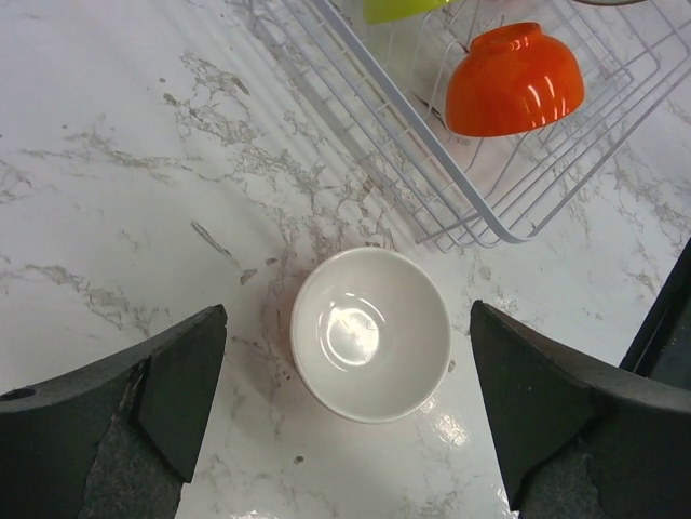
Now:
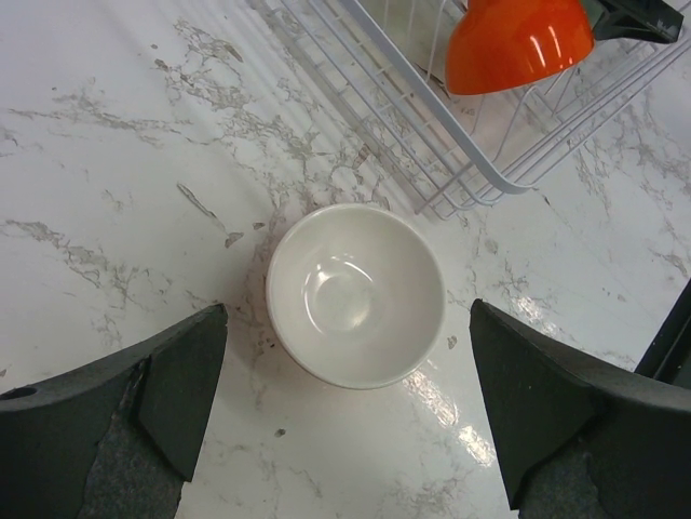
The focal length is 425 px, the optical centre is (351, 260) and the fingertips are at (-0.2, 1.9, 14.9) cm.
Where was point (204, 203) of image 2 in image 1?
[218, 241]
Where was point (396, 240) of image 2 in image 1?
[403, 277]
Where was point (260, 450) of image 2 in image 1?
[281, 477]
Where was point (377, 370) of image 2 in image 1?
[386, 403]
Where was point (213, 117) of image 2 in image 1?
[223, 152]
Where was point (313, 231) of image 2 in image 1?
[329, 272]
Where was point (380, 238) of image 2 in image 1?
[389, 276]
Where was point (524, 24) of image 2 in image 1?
[523, 74]
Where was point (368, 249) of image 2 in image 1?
[378, 286]
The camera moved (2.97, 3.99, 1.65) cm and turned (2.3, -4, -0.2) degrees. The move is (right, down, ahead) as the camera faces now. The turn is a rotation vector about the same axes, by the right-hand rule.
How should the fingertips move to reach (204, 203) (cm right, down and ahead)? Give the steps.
Same point in image 1: (218, 241)
Lens distortion: small
Corrected for the turn = (218, 241) rotated by (-2.3, 4, 0.2) degrees = (250, 258)
Shift in y = 258 - 203 = 55 px
Pixels from centre = 258 - 260 = -2 px
Depth = (focal length * move down - pixels from centre * move ahead) / shift = (425 * 3.99 - (-2) * 1.65) / 55 = (1695.75 - (-3.3)) / 55 = 1699.05 / 55 = 30.9 cm
Right of the camera = (x - centre x) * depth / focal length = (204 - 351) * 30.9 / 425 = -10.7 cm
Down from the camera = (y - centre y) * depth / focal length = (203 - 260) * 30.9 / 425 = -4.1 cm
From the fingertips = (right, down, depth) - fingertips = (-10.7, -4.1, 30.9) - (-0.2, 1.9, 14.9) = (-10.5, -6.0, 16.0) cm
If I closed now, would that point be between the fingertips? no
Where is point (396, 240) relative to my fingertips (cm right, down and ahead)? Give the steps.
Same point in image 1: (403, 277)
Lens distortion: small
Corrected for the turn = (403, 277) rotated by (-2.3, 4, 0.2) degrees = (434, 295)
Shift in y = 295 - 240 = 55 px
Pixels from centre = 295 - 260 = 35 px
Depth = (focal length * move down - pixels from centre * move ahead) / shift = (425 * 3.99 - 35 * 1.65) / 55 = (1695.75 - 57.75) / 55 = 1638 / 55 = 29.8 cm
Right of the camera = (x - centre x) * depth / focal length = (396 - 351) * 29.8 / 425 = 3.2 cm
Down from the camera = (y - centre y) * depth / focal length = (240 - 260) * 29.8 / 425 = -1.4 cm
From the fingertips = (right, down, depth) - fingertips = (3.2, -1.4, 29.8) - (-0.2, 1.9, 14.9) = (3.4, -3.3, 14.9) cm
If I closed now, would that point be between the fingertips? no
